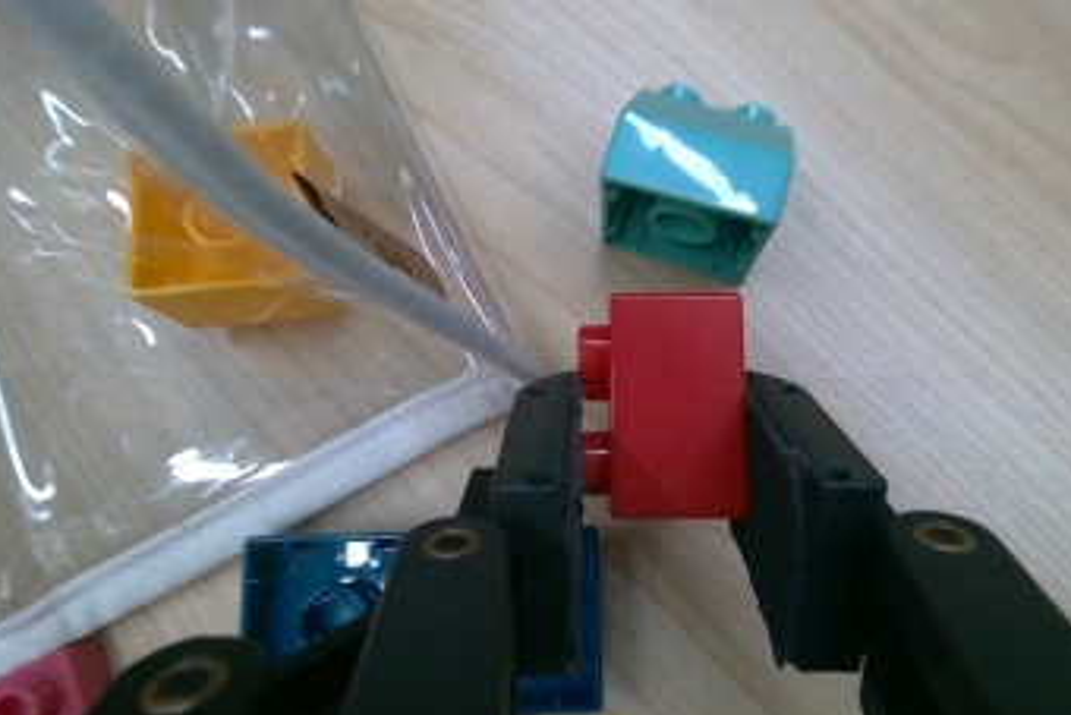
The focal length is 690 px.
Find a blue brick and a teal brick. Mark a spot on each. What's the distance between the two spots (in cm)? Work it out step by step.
Blue brick: at (316, 593), depth ≈ 12.1 cm
Teal brick: at (697, 181), depth ≈ 11.6 cm
Gap across the image ≈ 9.8 cm
Depth gap = 12.1 − 11.6 = 0.5 cm
Straight-line distance = √(gap across the image² + depth gap²) = √(9.8² + 0.5²) = 9.8 cm
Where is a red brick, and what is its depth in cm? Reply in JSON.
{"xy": [681, 404], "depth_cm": 9.5}
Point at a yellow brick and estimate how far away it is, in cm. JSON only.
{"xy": [206, 228], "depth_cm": 12.4}
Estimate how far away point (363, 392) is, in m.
0.14
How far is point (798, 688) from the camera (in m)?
0.13
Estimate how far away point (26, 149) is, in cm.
15.3
